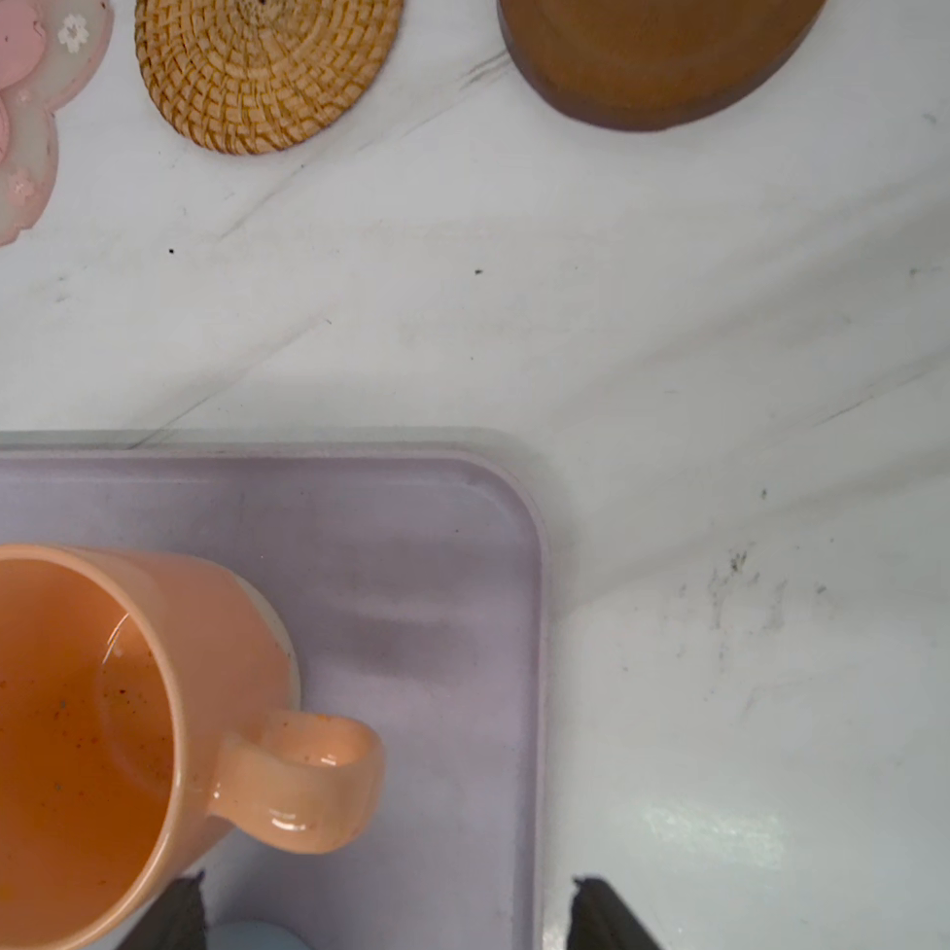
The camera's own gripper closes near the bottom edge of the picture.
Question: Distance from the jaw tips to the rattan coaster at 255,68 along the approach axis, in cm?
Answer: Approx. 23.3 centimetres.

Question: Please report the left/right offset of the peach mug at 80,724 from the gripper. Give it in cm.
Answer: Probably 10.7 centimetres to the left.

Question: Camera frame question: should the TCP go up or down to point at the brown disc at 637,64?
Answer: In the picture, up.

Question: What is the depth gap between the gripper fingertips and the brown disc at 637,64, along the approach direction only, in cm?
Answer: 19.5 centimetres along the approach axis.

Question: What lateral correction lines the TCP up with the brown disc at 637,64, in cm?
Answer: About 8.0 centimetres to the right, I think.

Question: How far to the side of the end effector does the rattan coaster at 255,68 lie, in cm?
Answer: I'd say 5.1 centimetres to the left.

